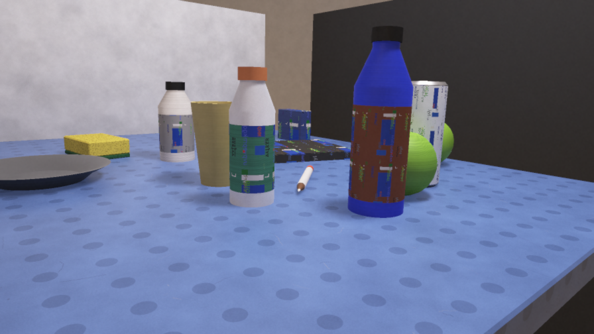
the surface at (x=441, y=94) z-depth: 49.0 cm
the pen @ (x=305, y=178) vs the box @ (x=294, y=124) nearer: The pen
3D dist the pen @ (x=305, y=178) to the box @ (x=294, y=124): 41.9 cm
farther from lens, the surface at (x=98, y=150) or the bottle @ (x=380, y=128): The surface at (x=98, y=150)
